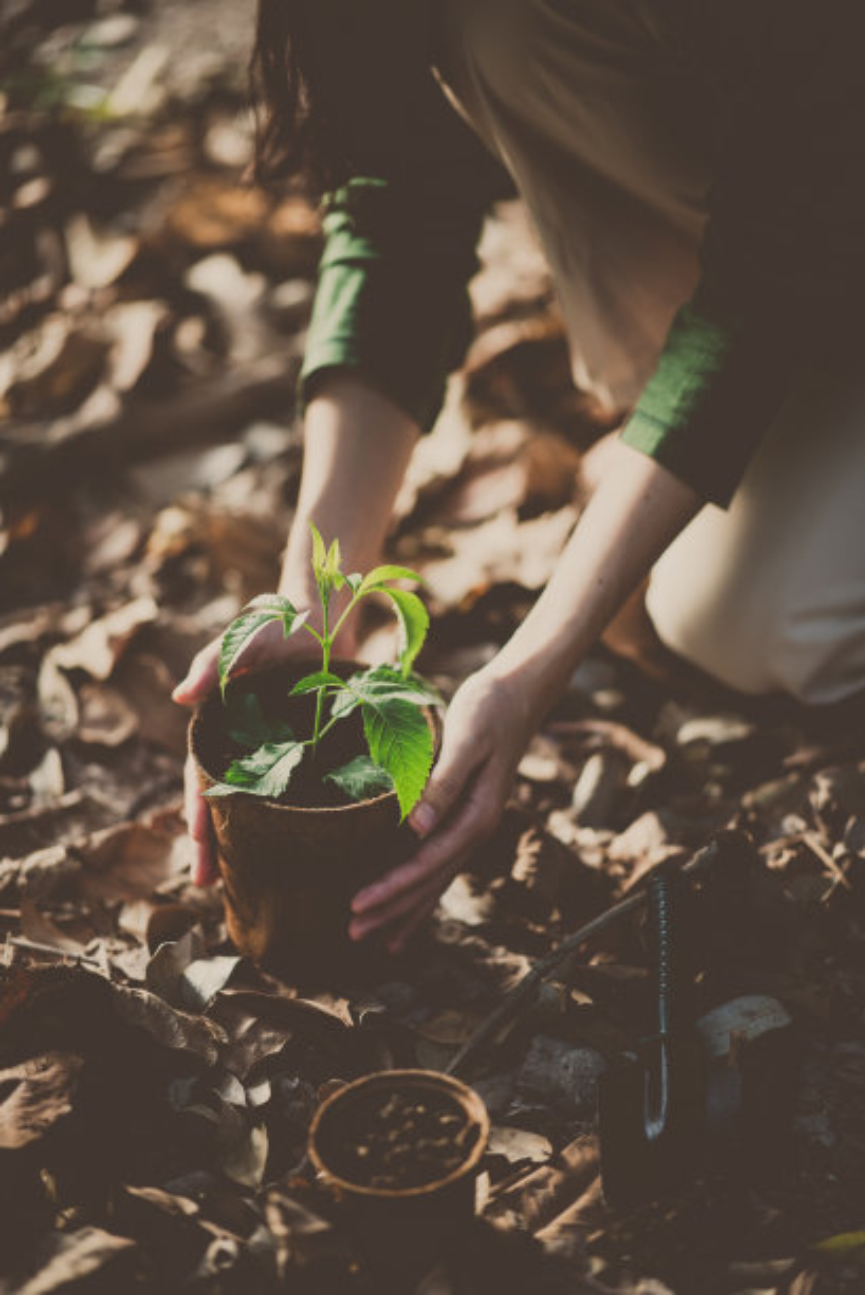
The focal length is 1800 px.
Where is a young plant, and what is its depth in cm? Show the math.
Pixel: (337, 695)
Edge pixels: (328, 779), (337, 540)
Apparent size = √((337 - 328)² + (779 - 540)²) = 239 px
True size ≈ 12.8 cm
Depth = focal length · true size / apparent size = 1800 · 12.8 / 239 = 96.4 cm
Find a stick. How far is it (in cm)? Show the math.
Pixel: (580, 938)
Edge pixels: (445, 1069), (743, 832)
Apparent size = √((743 - 445)² + (1069 - 832)²) = 381 px
True size ≈ 21.7 cm
Depth = focal length · true size / apparent size = 1800 · 21.7 / 381 = 102.5 cm
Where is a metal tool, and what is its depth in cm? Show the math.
Pixel: (692, 1059)
Edge pixels: (667, 1194), (734, 855)
Apparent size = √((734 - 667)² + (1194 - 855)²) = 346 px
True size ≈ 18.7 cm
Depth = focal length · true size / apparent size = 1800 · 18.7 / 346 = 97.3 cm
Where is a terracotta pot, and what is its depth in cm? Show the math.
Pixel: (295, 838)
Edge pixels: (273, 665), (311, 974)
Apparent size = √((311 - 273)² + (974 - 665)²) = 311 px
True size ≈ 17.6 cm
Depth = focal length · true size / apparent size = 1800 · 17.6 / 311 = 101.9 cm
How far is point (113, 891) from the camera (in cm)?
116.3
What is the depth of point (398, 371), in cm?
122.2
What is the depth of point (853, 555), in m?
1.245
